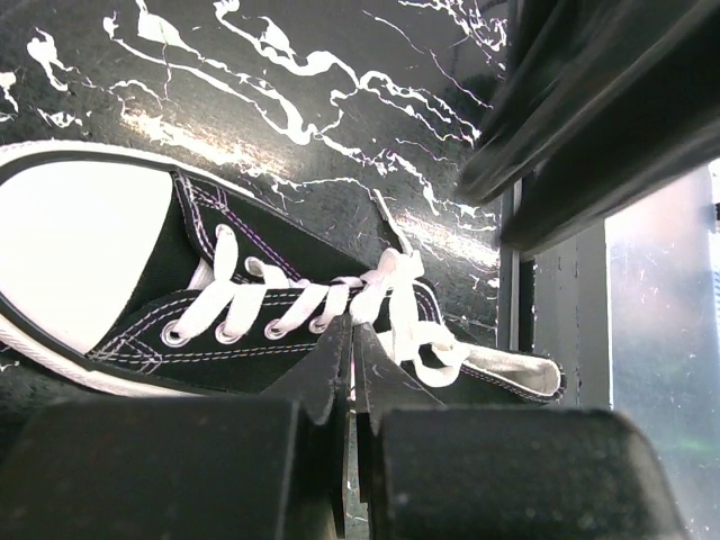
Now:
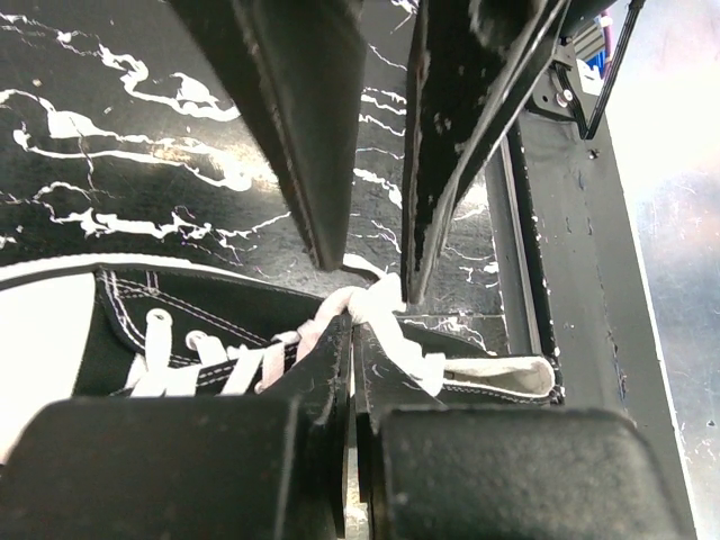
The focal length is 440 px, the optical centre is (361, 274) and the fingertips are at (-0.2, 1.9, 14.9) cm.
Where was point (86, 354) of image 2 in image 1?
[157, 247]
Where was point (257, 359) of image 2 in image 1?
[321, 293]
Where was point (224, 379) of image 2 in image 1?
[287, 305]
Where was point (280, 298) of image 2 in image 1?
[328, 251]
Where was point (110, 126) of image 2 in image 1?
[195, 44]
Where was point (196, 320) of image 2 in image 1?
[255, 247]
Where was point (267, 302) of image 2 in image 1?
[317, 250]
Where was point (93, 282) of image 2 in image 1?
[171, 181]
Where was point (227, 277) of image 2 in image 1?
[284, 217]
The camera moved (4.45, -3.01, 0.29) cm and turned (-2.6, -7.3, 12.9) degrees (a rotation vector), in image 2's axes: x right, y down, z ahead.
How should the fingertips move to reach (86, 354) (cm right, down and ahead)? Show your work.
Same point in image 1: (157, 247)
Lens distortion: small
With the camera's turn undone = (157, 247) rotated by (2.6, 7.3, -12.9) degrees = (218, 267)
Disparity in x = 218 - 86 = 132 px
Pixels from centre = 218 - 361 = -143 px
Depth = (focal length * move right - pixels from centre * move ahead) / disparity = (440 * 4.45 - (-143) * 0.29) / 132 = (1958 - (-41.47)) / 132 = 1999.47 / 132 = 15.1 cm
Right of the camera = (x - centre x) * depth / focal length = (86 - 361) * 15.1 / 440 = -9.4 cm
Down from the camera = (y - centre y) * depth / focal length = (354 - 274) * 15.1 / 440 = 2.7 cm
Offset = (right, down, depth) - fingertips = (-9.4, 2.7, 15.1) - (-0.2, 1.9, 14.9) = (-9.2, 0.8, 0.2) cm
Would the fingertips close on that exact spot? no
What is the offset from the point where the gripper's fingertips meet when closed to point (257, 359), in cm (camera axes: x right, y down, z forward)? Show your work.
Same point in image 1: (321, 293)
Lens distortion: small
With the camera's turn undone = (321, 293) rotated by (2.6, 7.3, -12.9) degrees = (380, 275)
Disparity in x = 380 - 257 = 123 px
Pixels from centre = 380 - 361 = 19 px
Depth = (focal length * move right - pixels from centre * move ahead) / disparity = (440 * 4.45 - 19 * 0.29) / 123 = (1958 - 5.51) / 123 = 1952.49 / 123 = 15.9 cm
Right of the camera = (x - centre x) * depth / focal length = (257 - 361) * 15.9 / 440 = -3.8 cm
Down from the camera = (y - centre y) * depth / focal length = (359 - 274) * 15.9 / 440 = 3.1 cm
Offset = (right, down, depth) - fingertips = (-3.8, 3.1, 15.9) - (-0.2, 1.9, 14.9) = (-3.6, 1.2, 1.0) cm
Would the fingertips close on that exact spot? maybe
